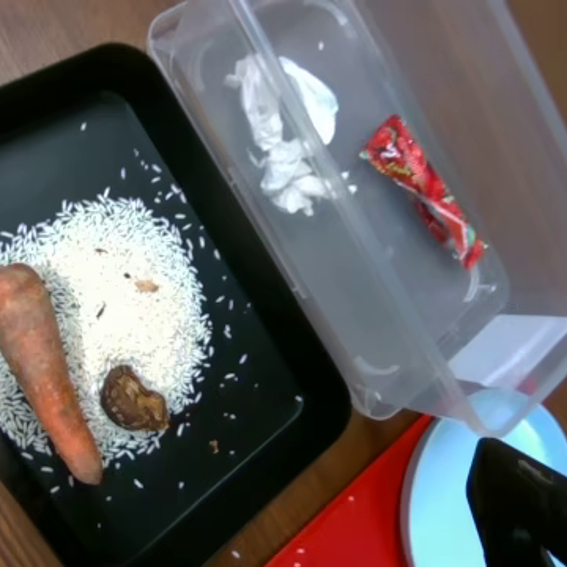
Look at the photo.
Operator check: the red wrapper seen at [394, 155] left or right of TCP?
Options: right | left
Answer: right
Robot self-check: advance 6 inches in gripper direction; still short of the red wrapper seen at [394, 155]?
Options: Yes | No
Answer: Yes
